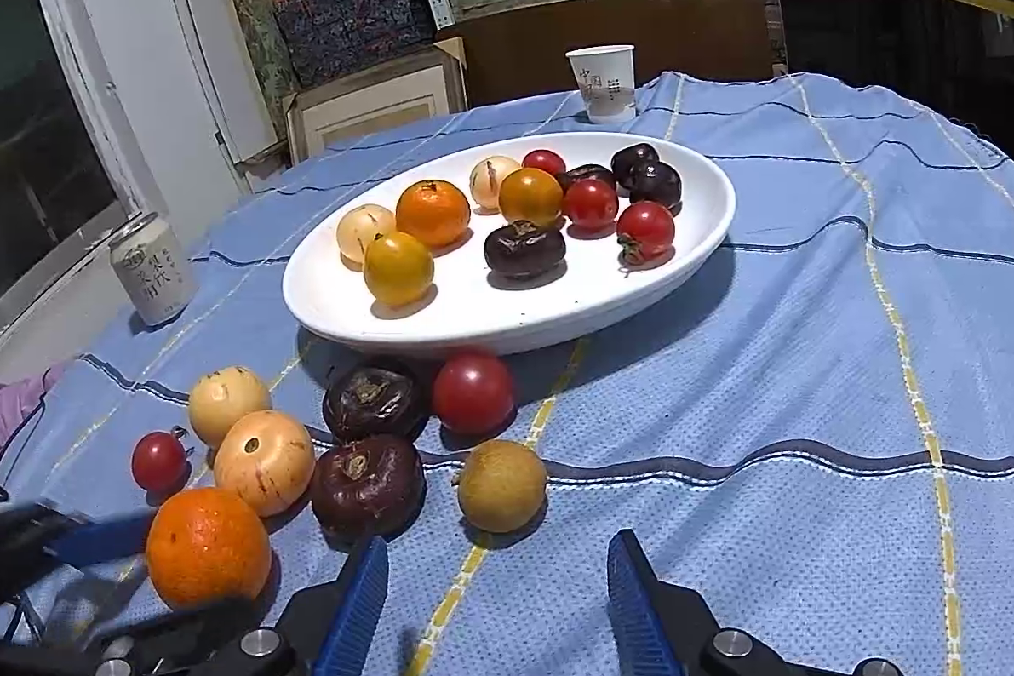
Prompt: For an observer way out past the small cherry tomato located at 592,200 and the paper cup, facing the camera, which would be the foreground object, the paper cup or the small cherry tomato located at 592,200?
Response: the paper cup

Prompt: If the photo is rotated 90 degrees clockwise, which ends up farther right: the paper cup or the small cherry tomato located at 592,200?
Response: the paper cup

